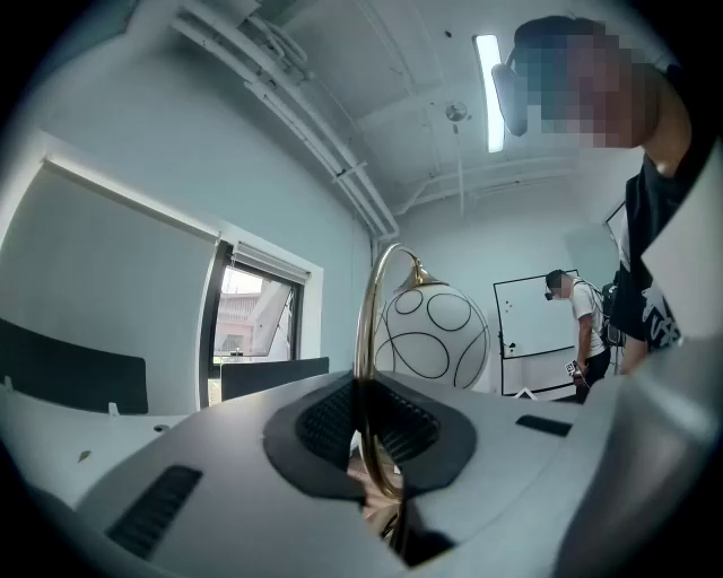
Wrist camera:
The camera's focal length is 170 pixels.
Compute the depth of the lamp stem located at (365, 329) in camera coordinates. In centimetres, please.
10.0 cm
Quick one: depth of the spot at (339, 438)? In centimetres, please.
7.5 cm
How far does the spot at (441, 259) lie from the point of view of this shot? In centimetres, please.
209.6 cm
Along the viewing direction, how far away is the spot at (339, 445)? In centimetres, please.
7.4 cm
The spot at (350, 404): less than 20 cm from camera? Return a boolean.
True
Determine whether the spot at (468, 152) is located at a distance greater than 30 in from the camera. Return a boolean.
True
